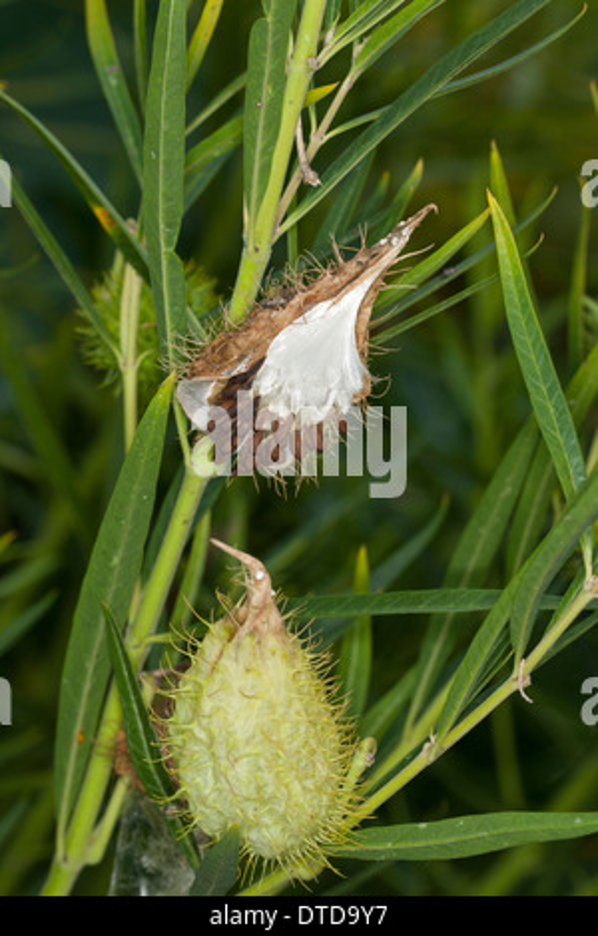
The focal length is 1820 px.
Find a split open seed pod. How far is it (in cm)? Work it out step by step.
Pixel: (296, 351)
Edges: (200, 431), (435, 208)
Apparent size = sqrt((435 - 200)^2 + (431 - 208)^2) = 324 px
Real size: about 5.7 cm
Depth = focal length * real size / apparent size = 1820 * 5.7 / 324 = 32.0 cm
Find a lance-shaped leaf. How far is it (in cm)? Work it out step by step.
Pixel: (108, 590)
Edges: (60, 821), (164, 383)
Apparent size = sqrt((164 - 60)^2 + (821 - 383)^2) = 450 px
Real size: about 8.6 cm
Depth = focal length * real size / apparent size = 1820 * 8.6 / 450 = 34.8 cm
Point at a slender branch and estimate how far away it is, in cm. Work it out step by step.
Pixel: (110, 713)
Edges: (58, 893), (194, 474)
Apparent size = sqrt((194 - 58)^2 + (893 - 474)^2) = 441 px
Real size: about 9.0 cm
Depth = focal length * real size / apparent size = 1820 * 9.0 / 441 = 37.1 cm
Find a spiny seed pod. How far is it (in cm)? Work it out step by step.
Pixel: (264, 735)
Edges: (216, 544), (296, 875)
Apparent size = sqrt((296 - 216)^2 + (875 - 544)^2) = 341 px
Real size: about 6.1 cm
Depth = focal length * real size / apparent size = 1820 * 6.1 / 341 = 32.6 cm
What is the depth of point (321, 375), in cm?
31.9
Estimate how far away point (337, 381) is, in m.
0.322
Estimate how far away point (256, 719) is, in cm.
32.0
